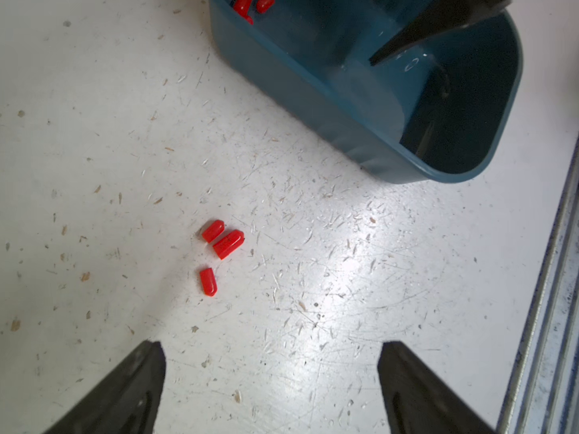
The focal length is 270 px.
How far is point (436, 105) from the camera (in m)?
0.267
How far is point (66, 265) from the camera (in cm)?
17.7
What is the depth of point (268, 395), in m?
0.197
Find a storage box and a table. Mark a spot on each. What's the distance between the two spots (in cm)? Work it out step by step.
Storage box: pixel (306, 84), depth ≈ 17.7 cm
Table: pixel (14, 130), depth ≈ 18.0 cm
Gap in the image plane ≈ 19.7 cm
Depth gap = 18.0 - 17.7 = 0.3 cm
Straight-line distance = √(gap in the image plane² + depth gap²) = √(19.7² + 0.3²) = 19.7 cm
